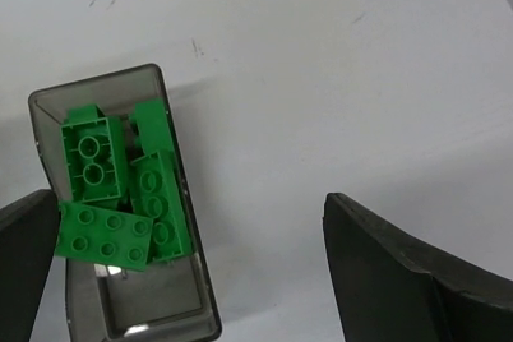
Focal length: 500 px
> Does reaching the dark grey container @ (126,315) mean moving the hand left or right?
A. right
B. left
B. left
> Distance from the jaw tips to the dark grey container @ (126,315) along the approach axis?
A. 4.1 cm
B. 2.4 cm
A. 4.1 cm
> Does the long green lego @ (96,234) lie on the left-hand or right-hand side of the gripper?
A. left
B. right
A. left
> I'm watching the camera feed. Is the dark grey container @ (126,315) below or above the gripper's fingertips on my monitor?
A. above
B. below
B. below
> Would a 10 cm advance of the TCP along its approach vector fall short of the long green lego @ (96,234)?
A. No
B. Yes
A. No
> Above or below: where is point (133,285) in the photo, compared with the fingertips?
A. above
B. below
B. below
